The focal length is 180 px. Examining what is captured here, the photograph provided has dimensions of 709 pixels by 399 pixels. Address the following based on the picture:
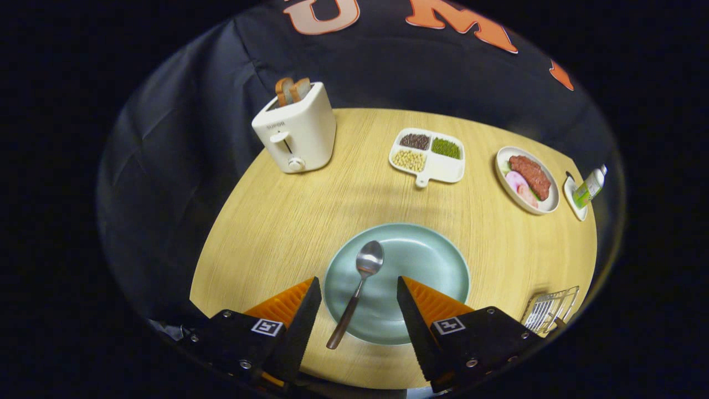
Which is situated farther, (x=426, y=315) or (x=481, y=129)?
(x=481, y=129)

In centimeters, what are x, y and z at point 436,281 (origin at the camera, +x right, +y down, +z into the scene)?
(11.6, 12.8, 23.4)

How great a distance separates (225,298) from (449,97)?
0.907 metres

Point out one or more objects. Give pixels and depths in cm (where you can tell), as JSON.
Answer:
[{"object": "plate", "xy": [437, 260], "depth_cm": 25.0}, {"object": "wire cutlery holder", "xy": [549, 308]}, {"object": "table", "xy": [288, 221], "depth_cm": 33.7}]

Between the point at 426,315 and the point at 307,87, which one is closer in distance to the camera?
the point at 426,315

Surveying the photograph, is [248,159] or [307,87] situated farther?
[248,159]

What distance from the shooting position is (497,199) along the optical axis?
0.969 feet

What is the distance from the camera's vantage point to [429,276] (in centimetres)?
24.1

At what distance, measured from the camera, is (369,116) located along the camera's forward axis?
523mm

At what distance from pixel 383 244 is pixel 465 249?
0.141 m

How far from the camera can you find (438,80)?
413mm

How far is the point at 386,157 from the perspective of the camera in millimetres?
400

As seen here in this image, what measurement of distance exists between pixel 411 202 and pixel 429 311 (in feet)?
0.848

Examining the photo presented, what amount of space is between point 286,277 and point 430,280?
9.22 inches

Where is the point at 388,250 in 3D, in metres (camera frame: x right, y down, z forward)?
(0.045, 0.079, 0.273)

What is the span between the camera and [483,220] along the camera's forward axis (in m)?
0.279

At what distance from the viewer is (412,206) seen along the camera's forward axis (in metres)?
0.321

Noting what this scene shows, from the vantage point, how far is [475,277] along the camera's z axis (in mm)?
231
